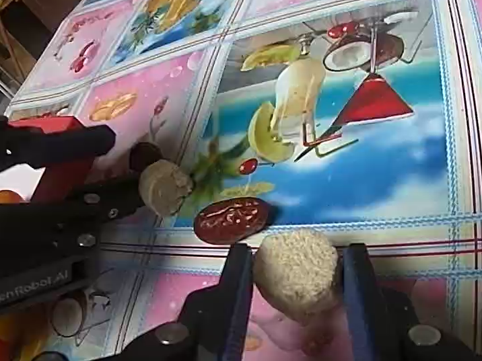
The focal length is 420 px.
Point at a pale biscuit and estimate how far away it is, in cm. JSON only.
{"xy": [298, 273], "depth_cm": 11.5}
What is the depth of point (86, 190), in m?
0.166
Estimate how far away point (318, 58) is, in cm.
20.9
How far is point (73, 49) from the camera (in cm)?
39.4
